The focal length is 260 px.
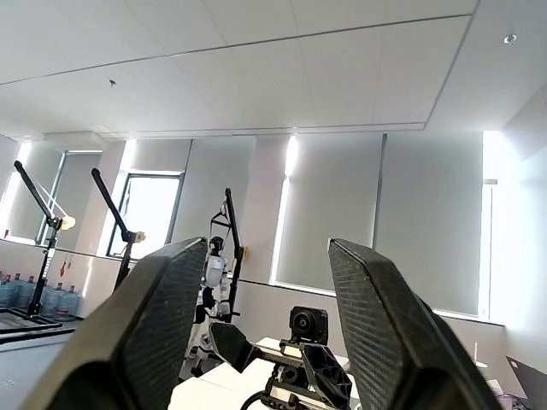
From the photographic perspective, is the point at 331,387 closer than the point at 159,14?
Yes

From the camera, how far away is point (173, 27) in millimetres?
1818

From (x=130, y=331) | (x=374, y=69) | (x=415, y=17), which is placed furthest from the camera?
(x=374, y=69)

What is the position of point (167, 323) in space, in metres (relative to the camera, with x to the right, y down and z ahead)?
(-0.028, 0.026, 0.068)

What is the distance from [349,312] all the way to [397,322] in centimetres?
2.6

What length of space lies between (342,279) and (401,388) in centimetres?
3.8

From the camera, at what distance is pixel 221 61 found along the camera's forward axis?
203.3 cm

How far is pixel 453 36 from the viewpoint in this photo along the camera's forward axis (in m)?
1.58

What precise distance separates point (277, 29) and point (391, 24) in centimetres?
70.8

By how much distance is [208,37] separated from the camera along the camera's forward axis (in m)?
1.85

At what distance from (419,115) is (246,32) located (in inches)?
62.65

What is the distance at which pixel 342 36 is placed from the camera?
1.69 metres

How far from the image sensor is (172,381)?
72mm

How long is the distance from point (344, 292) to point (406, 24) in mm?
2057

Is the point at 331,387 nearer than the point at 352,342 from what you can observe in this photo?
No

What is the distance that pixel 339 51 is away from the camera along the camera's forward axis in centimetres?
179.8

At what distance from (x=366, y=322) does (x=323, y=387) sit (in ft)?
0.59

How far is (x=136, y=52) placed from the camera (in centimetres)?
209.1

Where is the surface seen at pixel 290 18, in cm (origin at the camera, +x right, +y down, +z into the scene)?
(10.6, -128.4, 162.4)

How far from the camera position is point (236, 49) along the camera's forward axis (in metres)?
1.91

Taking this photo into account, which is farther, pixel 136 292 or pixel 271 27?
pixel 271 27

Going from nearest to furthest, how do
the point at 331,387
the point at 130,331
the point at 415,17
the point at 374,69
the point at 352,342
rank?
the point at 130,331 → the point at 352,342 → the point at 331,387 → the point at 415,17 → the point at 374,69

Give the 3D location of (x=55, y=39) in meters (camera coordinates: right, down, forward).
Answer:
(-1.761, -1.490, 2.059)
